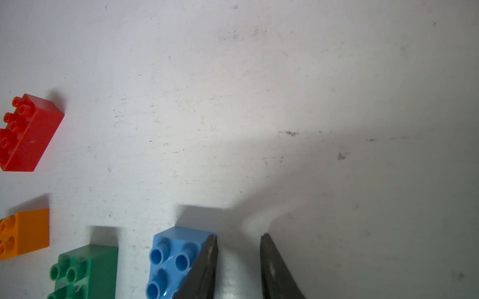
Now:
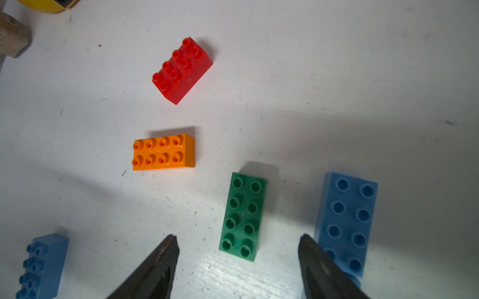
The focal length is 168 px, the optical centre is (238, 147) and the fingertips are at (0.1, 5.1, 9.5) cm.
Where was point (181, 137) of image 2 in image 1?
[13, 217]
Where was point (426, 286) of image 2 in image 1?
out of view
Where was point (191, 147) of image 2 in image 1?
[38, 223]
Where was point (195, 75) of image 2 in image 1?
[39, 134]
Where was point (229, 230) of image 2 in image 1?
out of view
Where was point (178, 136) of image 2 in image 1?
[11, 217]
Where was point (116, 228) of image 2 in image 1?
out of view
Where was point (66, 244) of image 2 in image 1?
out of view
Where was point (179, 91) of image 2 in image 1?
[24, 156]
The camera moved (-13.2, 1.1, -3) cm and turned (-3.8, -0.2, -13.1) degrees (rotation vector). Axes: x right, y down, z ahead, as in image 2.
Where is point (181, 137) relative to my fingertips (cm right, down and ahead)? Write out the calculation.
In image 1: (13, 217)
Lens distortion: small
Without the rotation = (13, 217) rotated by (3.8, 0.2, 13.1) degrees = (9, 153)
Shift in x = 9 - 181 = -172 px
Pixels from centre = 9 - 238 = -229 px
Depth = (focal length · move right - pixels from centre · move ahead) / shift = (168 · (-13.2) - (-229) · (-3)) / (-172) = (-2217.6 - 687) / (-172) = -2904.6 / (-172) = 16.9 cm
Right of the camera = (x - centre x) · depth / focal length = (181 - 238) · 16.9 / 168 = -5.7 cm
Down from the camera = (y - centre y) · depth / focal length = (137 - 147) · 16.9 / 168 = -1.0 cm
From the fingertips = (right, down, depth) - fingertips = (-5.7, -1.0, 16.9) - (0.1, 5.1, 9.5) = (-5.8, -6.1, 7.4) cm
Between the fingers? no
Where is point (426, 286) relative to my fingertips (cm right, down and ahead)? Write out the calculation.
In image 1: out of view, so can't triangulate
Depth ≈ 12.1 cm
Right of the camera ≈ 13.6 cm
Down from the camera ≈ 9.4 cm
From the fingertips = (right, down, depth) - fingertips = (13.6, 9.4, 12.1) - (0.1, 5.1, 9.5) = (13.5, 4.3, 2.6) cm
Between the fingers? no
